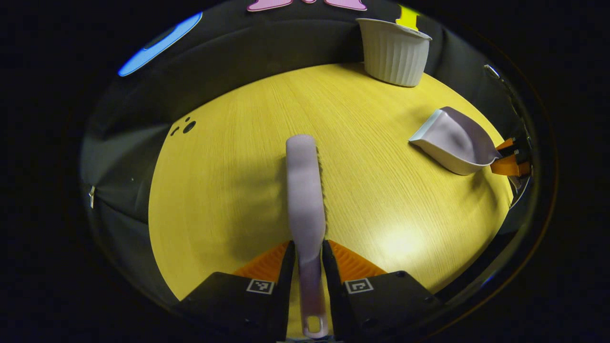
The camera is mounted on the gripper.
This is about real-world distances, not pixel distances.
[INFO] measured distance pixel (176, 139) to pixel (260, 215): 42 centimeters.
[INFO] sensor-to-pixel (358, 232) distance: 17 centimeters.
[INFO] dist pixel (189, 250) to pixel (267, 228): 18 centimeters.
